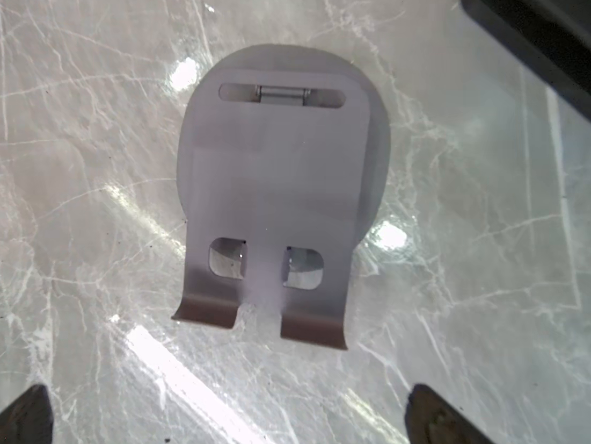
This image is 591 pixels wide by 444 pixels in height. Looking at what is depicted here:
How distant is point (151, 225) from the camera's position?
14.8cm

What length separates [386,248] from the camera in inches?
5.90

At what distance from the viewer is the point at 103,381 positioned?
15.5 cm

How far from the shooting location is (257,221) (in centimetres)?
12.9

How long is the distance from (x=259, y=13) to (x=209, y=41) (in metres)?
0.022

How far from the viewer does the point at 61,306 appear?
0.151m

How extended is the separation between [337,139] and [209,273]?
64 mm

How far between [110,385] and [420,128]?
165 millimetres

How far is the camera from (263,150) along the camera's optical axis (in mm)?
124

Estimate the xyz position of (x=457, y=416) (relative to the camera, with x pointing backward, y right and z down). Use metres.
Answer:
(-0.090, 0.034, 0.039)

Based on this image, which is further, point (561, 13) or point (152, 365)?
point (152, 365)

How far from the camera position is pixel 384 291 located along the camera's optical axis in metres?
0.151

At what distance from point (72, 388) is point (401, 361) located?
14.4 centimetres

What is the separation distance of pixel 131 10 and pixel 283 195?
0.098m

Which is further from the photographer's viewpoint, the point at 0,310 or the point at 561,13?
the point at 0,310

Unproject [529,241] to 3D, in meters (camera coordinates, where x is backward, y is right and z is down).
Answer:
(-0.150, 0.082, 0.006)

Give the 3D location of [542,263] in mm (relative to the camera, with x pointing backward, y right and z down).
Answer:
(-151, 86, 13)

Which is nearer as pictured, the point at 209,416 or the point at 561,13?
the point at 561,13

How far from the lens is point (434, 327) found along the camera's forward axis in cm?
15.3

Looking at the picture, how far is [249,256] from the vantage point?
0.131 metres

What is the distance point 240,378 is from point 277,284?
0.162 feet
